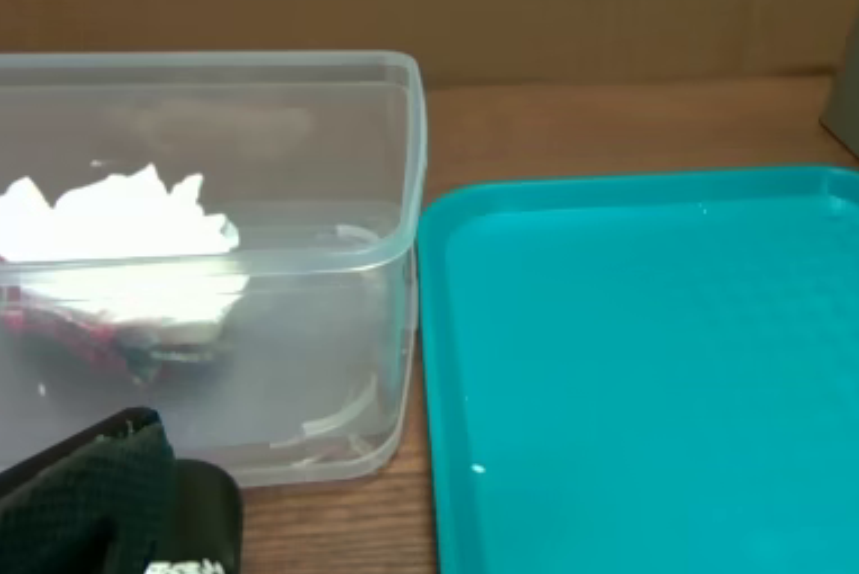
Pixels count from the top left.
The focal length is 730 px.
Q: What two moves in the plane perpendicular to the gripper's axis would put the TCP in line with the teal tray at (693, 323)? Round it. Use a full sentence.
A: The in-plane displacement from the gripper axis to the teal tray at (693, 323) amounts to 3 inches right and 6 inches down.
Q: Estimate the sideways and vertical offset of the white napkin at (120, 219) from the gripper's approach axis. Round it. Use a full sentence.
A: In gripper coordinates, pointing the fingers straight at the white napkin at (120, 219) calls for a shift of 7 inches left and 3 inches down.
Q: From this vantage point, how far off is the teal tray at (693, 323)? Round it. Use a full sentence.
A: The photo places the teal tray at (693, 323) at a depth of 14 inches.
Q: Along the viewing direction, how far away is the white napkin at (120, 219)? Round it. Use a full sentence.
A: The camera is separated from the white napkin at (120, 219) by 13 inches.
